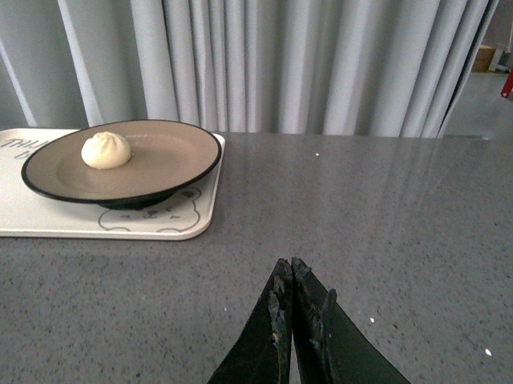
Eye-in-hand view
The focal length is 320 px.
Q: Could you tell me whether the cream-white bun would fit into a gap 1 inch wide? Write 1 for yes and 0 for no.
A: 0
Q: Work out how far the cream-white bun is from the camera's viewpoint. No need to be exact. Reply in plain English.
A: The distance from the camera to the cream-white bun is 16 inches.
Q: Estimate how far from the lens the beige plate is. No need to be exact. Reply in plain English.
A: The beige plate has a depth from the camera of 18 inches.
